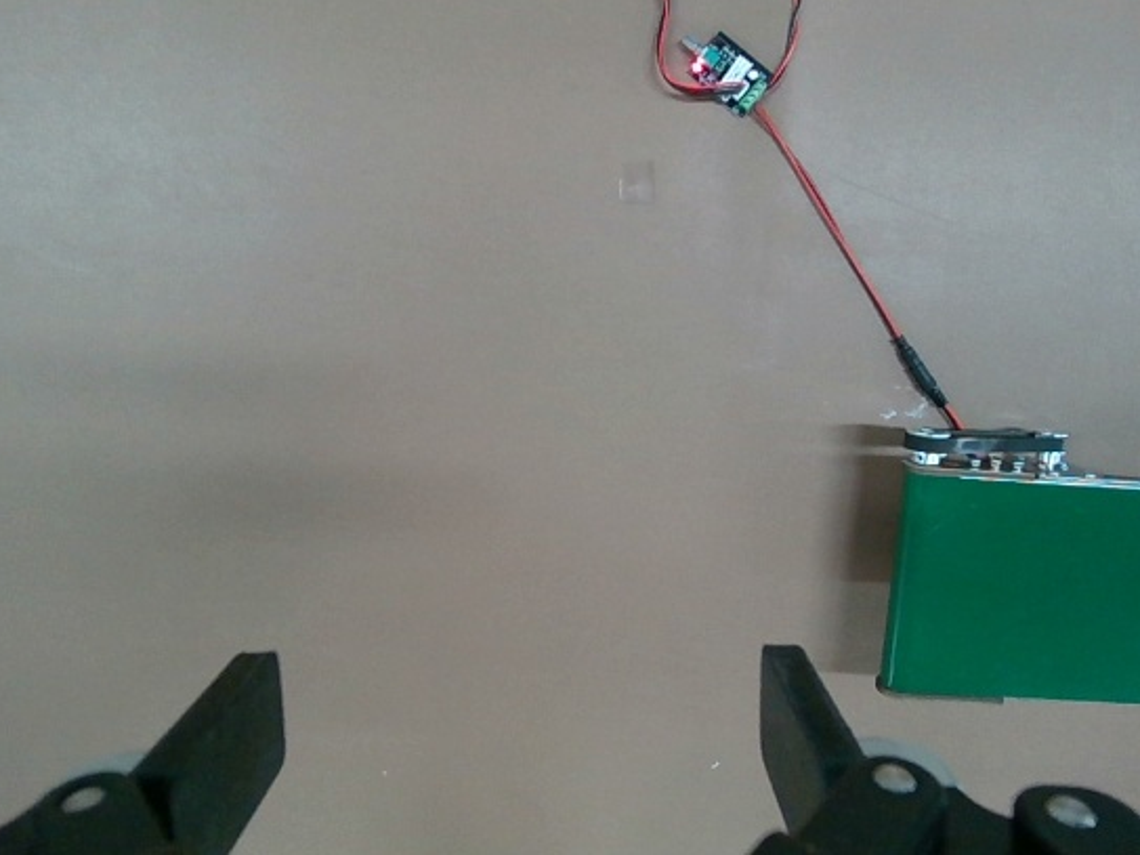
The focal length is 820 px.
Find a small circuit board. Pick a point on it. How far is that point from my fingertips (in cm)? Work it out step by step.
Where the fingertips would meet: at (526, 667), depth ≈ 16.4 cm
Small circuit board: at (723, 61), depth ≈ 54.7 cm
Ahead = object depth − fingertip depth = 54.7 − 16.4 = 38.3 cm
Right of the fingertips ≈ 10.8 cm
Down from the fingertips ≈ -26.3 cm
Distance = √(ahead² + right² + down²) = √(38.3² + 10.8² + (-26.3)²) = 47.7 cm
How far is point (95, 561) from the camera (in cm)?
58.4
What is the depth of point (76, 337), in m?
0.566
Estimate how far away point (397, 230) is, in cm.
56.4
